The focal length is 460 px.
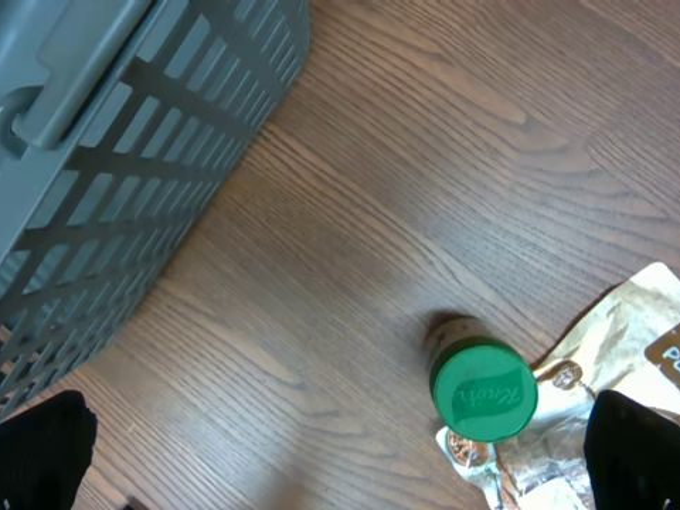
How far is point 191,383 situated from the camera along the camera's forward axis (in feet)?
1.347

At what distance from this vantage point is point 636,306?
1.205 feet

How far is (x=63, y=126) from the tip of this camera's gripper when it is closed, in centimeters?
11.4

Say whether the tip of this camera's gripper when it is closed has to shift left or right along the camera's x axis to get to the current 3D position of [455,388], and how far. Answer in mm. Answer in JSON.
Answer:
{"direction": "right", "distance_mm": 80}

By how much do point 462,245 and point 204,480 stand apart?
31.4 centimetres

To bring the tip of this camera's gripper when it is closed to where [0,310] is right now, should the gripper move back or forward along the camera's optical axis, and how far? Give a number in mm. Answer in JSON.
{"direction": "forward", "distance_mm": 77}

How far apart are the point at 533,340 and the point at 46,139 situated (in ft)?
1.186

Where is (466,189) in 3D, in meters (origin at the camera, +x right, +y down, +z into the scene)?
(0.101, -0.053, 0.375)

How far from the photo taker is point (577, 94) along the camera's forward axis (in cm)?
36.2

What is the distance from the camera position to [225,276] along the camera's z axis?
400 mm

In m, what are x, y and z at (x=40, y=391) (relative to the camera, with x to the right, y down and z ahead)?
(-0.192, 0.088, 0.283)

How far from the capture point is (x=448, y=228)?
0.378 m

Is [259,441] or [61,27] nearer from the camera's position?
[61,27]

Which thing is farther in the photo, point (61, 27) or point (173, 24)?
point (173, 24)

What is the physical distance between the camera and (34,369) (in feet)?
0.805

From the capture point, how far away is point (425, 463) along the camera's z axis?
39.5cm

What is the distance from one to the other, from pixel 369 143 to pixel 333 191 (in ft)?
0.160

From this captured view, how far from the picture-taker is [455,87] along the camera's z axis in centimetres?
37.0

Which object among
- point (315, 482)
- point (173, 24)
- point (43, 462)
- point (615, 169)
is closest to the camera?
point (43, 462)

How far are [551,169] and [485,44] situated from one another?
0.111 m

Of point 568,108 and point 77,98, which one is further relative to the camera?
point 568,108

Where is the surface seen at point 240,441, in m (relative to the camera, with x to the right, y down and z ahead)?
(-0.091, 0.168, 0.410)

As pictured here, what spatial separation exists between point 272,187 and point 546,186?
220 millimetres

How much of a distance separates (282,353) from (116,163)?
0.835 ft

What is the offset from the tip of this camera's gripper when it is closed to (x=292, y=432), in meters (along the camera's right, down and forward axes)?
(-0.037, 0.123, 0.310)

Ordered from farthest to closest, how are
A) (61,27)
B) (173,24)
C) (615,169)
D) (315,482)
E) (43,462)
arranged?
1. (315,482)
2. (615,169)
3. (173,24)
4. (61,27)
5. (43,462)

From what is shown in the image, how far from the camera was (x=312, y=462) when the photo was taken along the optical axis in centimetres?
40.5
